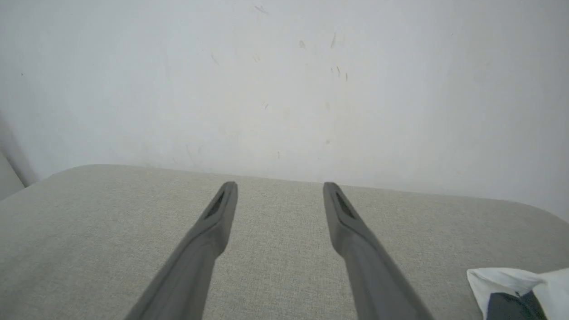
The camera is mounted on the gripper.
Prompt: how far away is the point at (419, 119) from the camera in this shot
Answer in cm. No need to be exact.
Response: About 49 centimeters

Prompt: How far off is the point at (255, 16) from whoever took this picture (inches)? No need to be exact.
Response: About 18 inches

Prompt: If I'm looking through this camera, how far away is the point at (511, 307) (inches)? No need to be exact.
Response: About 7 inches

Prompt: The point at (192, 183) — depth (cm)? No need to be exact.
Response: About 44 centimeters

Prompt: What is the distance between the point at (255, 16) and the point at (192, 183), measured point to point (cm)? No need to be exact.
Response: About 36 centimeters

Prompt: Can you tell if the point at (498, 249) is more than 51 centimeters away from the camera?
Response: No

